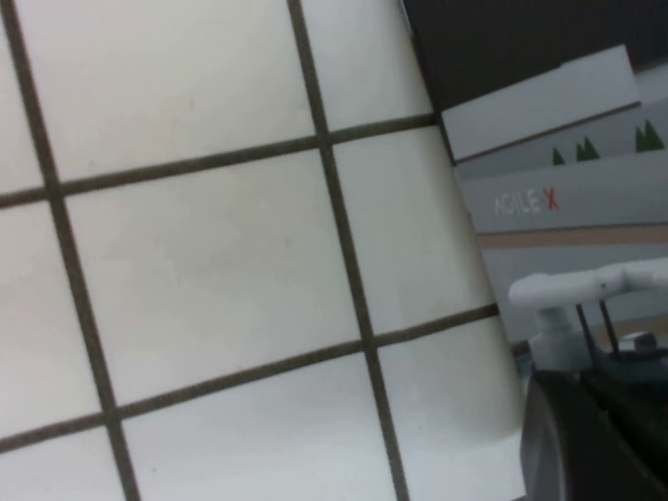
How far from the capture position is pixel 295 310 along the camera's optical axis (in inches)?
6.37

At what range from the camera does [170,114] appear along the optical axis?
152mm

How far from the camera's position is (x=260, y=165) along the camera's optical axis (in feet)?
0.520

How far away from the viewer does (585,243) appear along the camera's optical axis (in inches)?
5.77

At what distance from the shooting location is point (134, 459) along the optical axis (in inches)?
5.77

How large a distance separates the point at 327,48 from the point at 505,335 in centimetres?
8.7

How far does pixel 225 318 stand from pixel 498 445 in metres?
0.079

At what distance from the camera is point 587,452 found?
0.083 meters

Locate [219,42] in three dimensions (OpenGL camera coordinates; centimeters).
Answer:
(-2.6, 5.2, -15.2)

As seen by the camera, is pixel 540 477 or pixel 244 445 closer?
pixel 540 477

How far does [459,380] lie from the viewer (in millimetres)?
165

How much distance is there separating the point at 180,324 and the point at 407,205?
0.217 ft

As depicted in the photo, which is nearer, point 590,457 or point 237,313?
point 590,457

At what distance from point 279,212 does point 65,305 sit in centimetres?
5.5

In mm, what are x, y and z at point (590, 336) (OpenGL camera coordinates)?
(59, -18, -143)

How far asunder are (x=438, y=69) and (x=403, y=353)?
0.074 metres

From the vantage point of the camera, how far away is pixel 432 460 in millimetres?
164

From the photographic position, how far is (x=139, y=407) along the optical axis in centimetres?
14.8

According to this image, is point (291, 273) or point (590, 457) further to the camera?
point (291, 273)

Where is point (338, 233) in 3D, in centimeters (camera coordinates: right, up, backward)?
(0.2, 0.7, -16.4)
